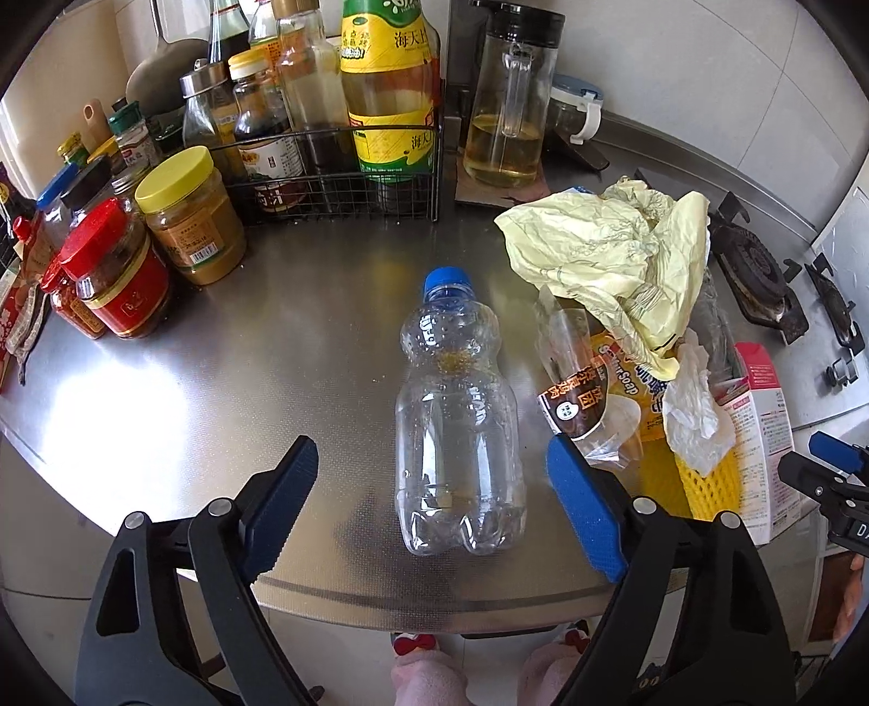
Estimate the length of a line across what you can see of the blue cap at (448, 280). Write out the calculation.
True span ≈ 2.8 cm
Opposite edges: (424, 283), (469, 279)
Span in the image = sqrt((469 - 424)^2 + (283 - 279)^2) = 45 px
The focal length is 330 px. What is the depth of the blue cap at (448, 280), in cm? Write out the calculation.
Distance = focal length * true span / span in the image = 330 * 2.8 / 45 = 20.5 cm
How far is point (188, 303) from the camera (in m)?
0.24
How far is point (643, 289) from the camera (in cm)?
14.6
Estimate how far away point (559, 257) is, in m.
0.21
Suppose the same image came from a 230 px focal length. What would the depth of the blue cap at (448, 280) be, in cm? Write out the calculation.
Distance = focal length * true span / span in the image = 230 * 2.8 / 45 = 14.3 cm
